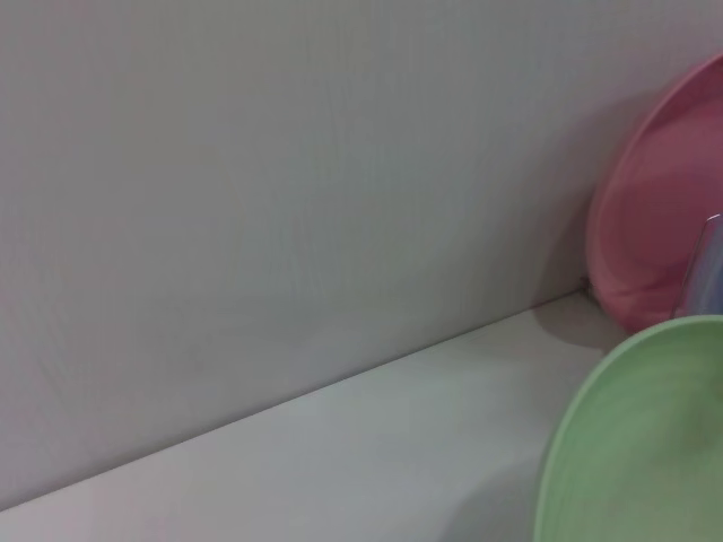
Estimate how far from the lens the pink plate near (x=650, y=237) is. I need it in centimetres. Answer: The depth of the pink plate near (x=650, y=237) is 46.3 cm.
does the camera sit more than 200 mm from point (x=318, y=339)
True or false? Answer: True.
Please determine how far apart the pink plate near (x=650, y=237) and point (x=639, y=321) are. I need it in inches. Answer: The real-world distance between the pink plate near (x=650, y=237) and point (x=639, y=321) is approximately 2.3 in.
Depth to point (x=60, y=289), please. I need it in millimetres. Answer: Point (x=60, y=289) has a depth from the camera of 334 mm.
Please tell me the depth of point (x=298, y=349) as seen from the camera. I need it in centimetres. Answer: The camera is separated from point (x=298, y=349) by 43.8 cm.
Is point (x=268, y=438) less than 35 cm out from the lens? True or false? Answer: False.
